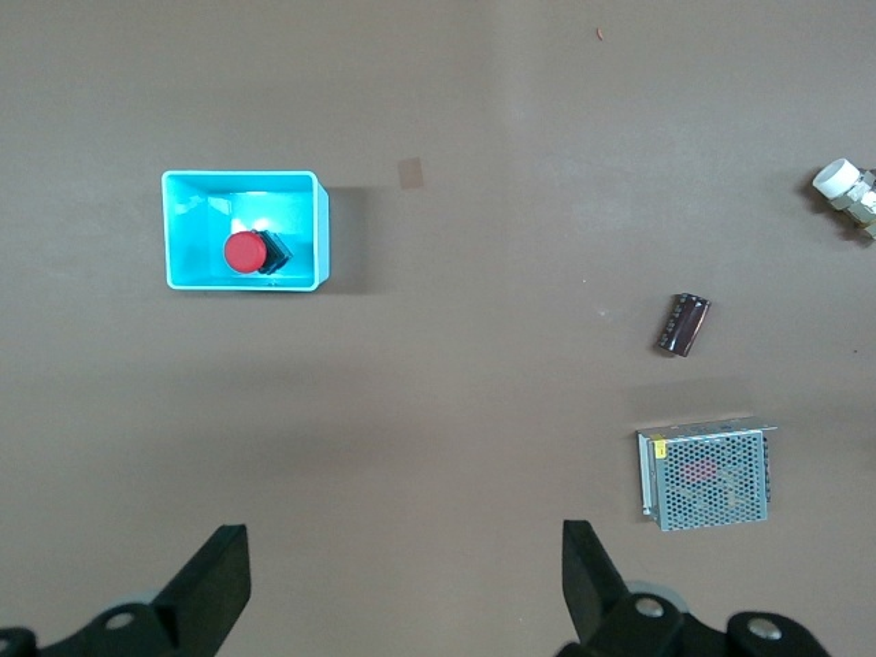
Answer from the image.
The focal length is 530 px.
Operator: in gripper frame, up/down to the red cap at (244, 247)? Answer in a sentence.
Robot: Go 11.3 cm up.
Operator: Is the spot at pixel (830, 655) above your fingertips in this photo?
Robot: No.
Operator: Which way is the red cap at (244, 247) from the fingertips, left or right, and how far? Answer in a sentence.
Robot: It comes to 16.8 cm to the left.
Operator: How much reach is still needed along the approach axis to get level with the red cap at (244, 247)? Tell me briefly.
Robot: 32.2 cm in the pointing direction.
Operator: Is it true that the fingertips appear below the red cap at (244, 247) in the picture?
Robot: Yes.
